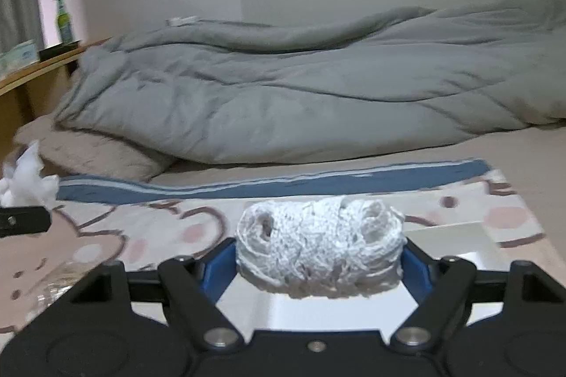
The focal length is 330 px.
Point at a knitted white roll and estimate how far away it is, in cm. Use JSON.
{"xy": [333, 246], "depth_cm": 11.5}
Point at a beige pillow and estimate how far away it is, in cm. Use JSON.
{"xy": [76, 151], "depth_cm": 59.9}
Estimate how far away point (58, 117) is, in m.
0.580
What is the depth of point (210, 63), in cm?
80.1
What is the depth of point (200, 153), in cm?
68.9
